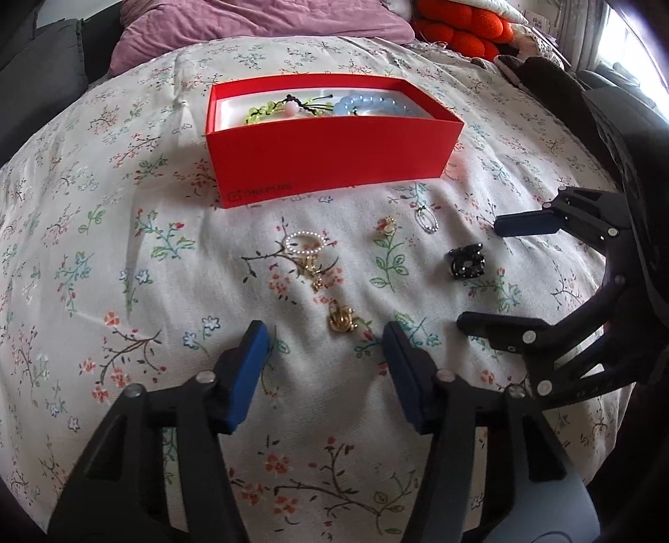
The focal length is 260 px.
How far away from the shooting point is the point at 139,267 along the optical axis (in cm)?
12.3

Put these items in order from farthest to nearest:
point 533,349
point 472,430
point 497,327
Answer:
point 497,327 → point 533,349 → point 472,430

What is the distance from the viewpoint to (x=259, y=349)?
0.100 metres

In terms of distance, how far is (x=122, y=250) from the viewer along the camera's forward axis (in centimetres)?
12.7

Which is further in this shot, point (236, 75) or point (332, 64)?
point (332, 64)

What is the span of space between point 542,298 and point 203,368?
0.698 feet

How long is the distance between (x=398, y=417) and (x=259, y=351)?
0.068m

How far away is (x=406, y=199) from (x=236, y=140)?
118mm

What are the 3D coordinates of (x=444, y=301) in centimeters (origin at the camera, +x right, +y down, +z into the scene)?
(7.0, 2.2, 13.5)

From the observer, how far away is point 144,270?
0.123m

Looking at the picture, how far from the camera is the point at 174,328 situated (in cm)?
11.1

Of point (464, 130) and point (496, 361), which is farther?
point (464, 130)

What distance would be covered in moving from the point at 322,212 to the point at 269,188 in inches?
1.49

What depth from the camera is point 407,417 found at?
7.4cm

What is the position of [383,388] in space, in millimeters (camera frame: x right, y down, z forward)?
(27, 57, 105)

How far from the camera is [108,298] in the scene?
0.365ft

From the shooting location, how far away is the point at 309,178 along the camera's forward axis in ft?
0.527

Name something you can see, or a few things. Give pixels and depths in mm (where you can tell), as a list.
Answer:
- red box (335, 159): 154 mm
- gold ring (341, 320)
